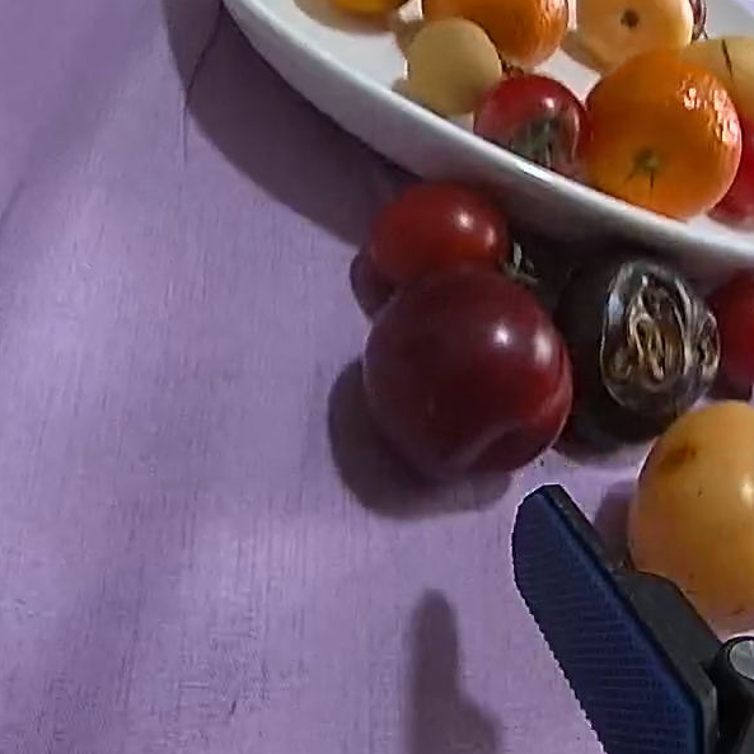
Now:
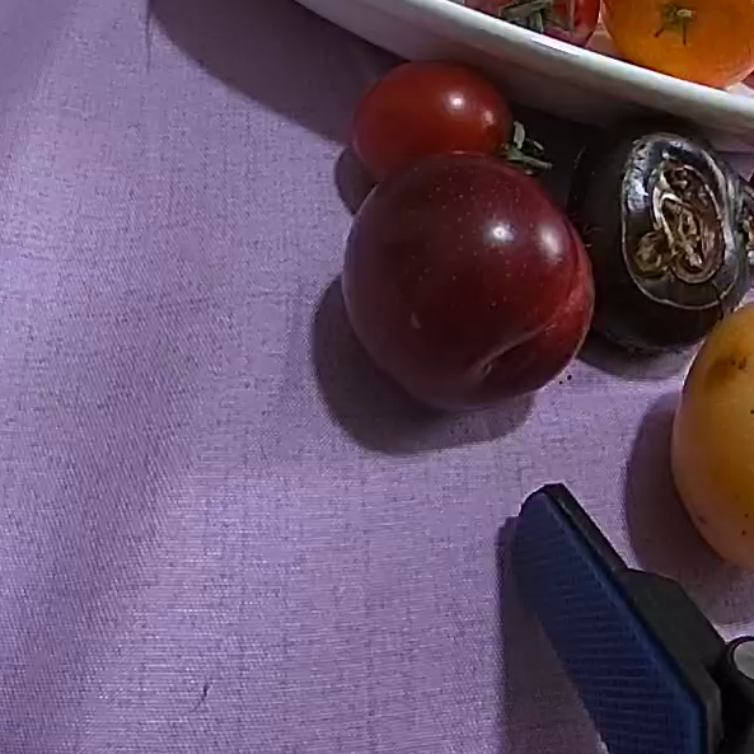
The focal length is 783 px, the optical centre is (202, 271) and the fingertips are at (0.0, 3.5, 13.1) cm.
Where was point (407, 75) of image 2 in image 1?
[423, 194]
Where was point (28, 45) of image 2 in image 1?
[76, 120]
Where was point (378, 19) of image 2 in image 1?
[399, 140]
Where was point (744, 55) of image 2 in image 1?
[707, 193]
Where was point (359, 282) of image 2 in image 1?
[379, 370]
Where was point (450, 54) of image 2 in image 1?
[461, 177]
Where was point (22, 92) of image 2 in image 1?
[71, 165]
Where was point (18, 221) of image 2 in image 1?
[69, 286]
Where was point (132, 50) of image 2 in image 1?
[172, 138]
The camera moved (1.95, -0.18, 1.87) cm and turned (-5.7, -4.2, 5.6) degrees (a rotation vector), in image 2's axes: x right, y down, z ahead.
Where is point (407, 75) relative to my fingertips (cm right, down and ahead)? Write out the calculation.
In image 1: (423, 194)
Lens distortion: small
Corrected for the turn = (423, 194) rotated by (5.7, 4.2, -5.6) degrees = (478, 86)
Disparity in x = 478 − 407 = 71 px
Pixels from centre = 478 − 202 = 276 px
Depth = (focal length × move right − pixels from centre × move ahead) / disparity = (783 × 1.95 − 276 × 1.87) / 71 = (1526.85 − 516.12) / 71 = 1010.73 / 71 = 14.2 cm
Right of the camera ≈ 3.9 cm
Down from the camera ≈ -3.7 cm
From the fingertips = (right, down, depth) − fingertips = (3.9, -3.7, 14.2) − (0.0, 3.5, 13.1) = (3.9, -7.2, 1.1) cm
Between the fingers? no
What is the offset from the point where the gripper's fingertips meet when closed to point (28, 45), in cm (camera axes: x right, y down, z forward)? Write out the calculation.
In image 1: (76, 120)
Lens distortion: small
Corrected for the turn = (76, 120) rotated by (5.7, 4.2, -5.6) degrees = (114, 50)
Disparity in x = 114 − 28 = 86 px
Pixels from centre = 114 − 202 = -88 px
Depth = (focal length × move right − pixels from centre × move ahead) / disparity = (783 × 1.95 − (-88) × 1.87) / 86 = (1526.85 − (-164.56)) / 86 = 1691.41 / 86 = 19.7 cm
Right of the camera ≈ -4.6 cm
Down from the camera ≈ -6.0 cm
From the fingertips = (right, down, depth) − fingertips = (-4.6, -6.0, 19.7) − (0.0, 3.5, 13.1) = (-4.6, -9.5, 6.6) cm
Between the fingers? no
